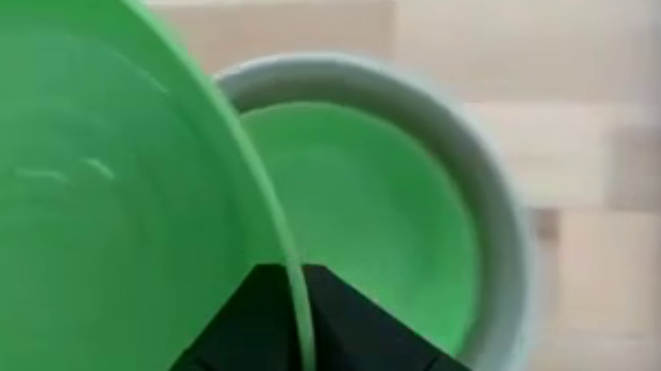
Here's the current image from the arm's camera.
How far apart, point to point, are the surface at (142, 158) and the surface at (594, 295)? Reply in plain English.

Straight line: 23cm.

The surface at (142, 158): less than 20cm from camera? (yes/no)

Yes.

Give me the range from the camera to the surface at (57, 180). Reply in plain English.

Approximately 14cm.

Give me the range from the camera to the surface at (454, 234). Reply in plain English.

That's 26cm.

What distance is there between the surface at (57, 180) and the surface at (489, 282)? Reply in plain English.

That's roughly 16cm.

From the camera's point of view, is the surface at (321, 12) or the surface at (138, 293) farther away? Reply in plain English.

It's the surface at (321, 12).

